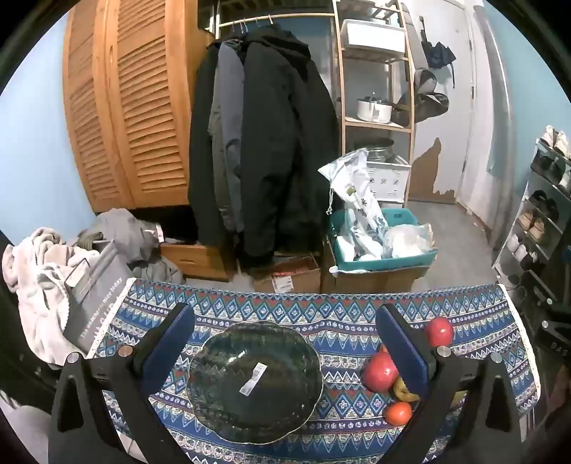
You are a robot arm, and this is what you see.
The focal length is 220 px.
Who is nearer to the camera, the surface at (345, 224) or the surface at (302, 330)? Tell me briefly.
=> Looks like the surface at (302, 330).
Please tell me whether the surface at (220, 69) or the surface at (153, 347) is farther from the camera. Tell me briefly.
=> The surface at (220, 69), by depth.
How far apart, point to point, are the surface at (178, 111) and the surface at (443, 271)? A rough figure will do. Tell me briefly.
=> 1437 millimeters or so.
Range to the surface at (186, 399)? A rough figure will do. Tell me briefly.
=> The depth is 307 millimeters.
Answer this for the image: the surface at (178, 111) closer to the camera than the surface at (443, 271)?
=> yes
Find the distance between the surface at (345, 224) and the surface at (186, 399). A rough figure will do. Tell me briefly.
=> Straight line: 641 millimeters.
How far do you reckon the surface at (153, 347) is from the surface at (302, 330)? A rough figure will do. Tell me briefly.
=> Roughly 395 millimeters.
